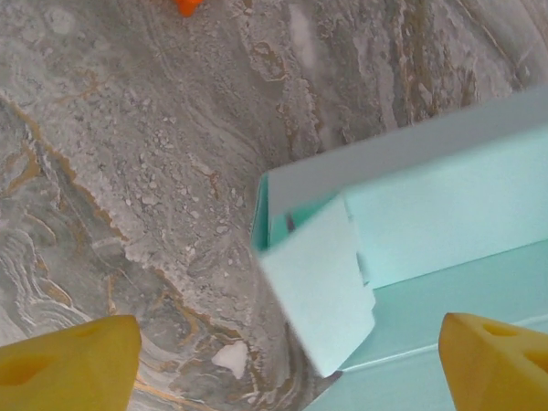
1. Okay, the point at (10,111) versus the point at (278,252): which one's closer to the camera?
point at (278,252)
2. Pick the nearer of the point at (469,288) and the point at (60,395).
point at (60,395)
3. From this vantage point, how far off is the point at (273,107) (inches)? No need to be exact. Leave out the unit.
8
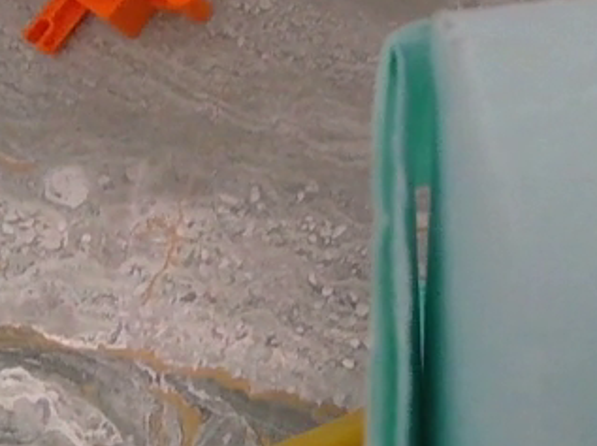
4. From this vantage point, how far off is the point at (177,330) (inches)? No need to be exact. Leave out the unit.
7
